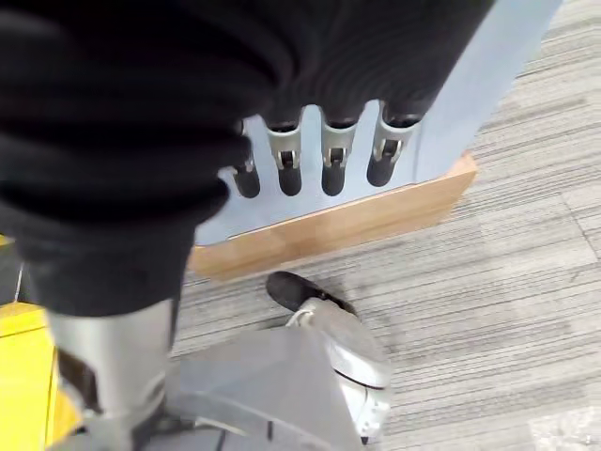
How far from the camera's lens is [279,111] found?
0.323 ft

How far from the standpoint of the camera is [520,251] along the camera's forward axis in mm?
580

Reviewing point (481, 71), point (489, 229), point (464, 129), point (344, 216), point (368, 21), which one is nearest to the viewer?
point (368, 21)

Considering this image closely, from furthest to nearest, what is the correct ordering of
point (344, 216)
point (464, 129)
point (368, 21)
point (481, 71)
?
point (344, 216)
point (464, 129)
point (481, 71)
point (368, 21)

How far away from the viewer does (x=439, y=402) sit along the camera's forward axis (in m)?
0.530

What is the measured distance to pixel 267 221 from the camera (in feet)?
1.522

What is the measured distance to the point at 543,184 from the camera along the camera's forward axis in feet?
1.988

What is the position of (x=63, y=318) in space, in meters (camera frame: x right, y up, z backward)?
(-0.049, -0.017, -0.065)

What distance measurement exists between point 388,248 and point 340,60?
59.3 centimetres

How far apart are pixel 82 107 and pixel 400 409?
2.080 feet

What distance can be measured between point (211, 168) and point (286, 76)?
2.8 centimetres

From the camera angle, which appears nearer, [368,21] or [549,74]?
[368,21]

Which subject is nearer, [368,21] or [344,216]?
[368,21]

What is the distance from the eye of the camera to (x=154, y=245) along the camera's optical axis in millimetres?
64

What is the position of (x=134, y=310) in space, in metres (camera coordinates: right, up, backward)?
(-0.036, -0.017, -0.070)

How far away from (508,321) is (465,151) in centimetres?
33.2

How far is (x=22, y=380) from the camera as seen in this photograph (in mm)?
420

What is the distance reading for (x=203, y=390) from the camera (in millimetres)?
153

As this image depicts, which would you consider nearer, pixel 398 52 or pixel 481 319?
pixel 398 52

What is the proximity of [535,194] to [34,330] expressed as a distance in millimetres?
927

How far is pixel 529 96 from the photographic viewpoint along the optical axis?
2.181 ft

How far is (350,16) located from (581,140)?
2.753ft

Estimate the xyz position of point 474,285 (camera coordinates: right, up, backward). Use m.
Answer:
(0.365, -0.087, -0.577)
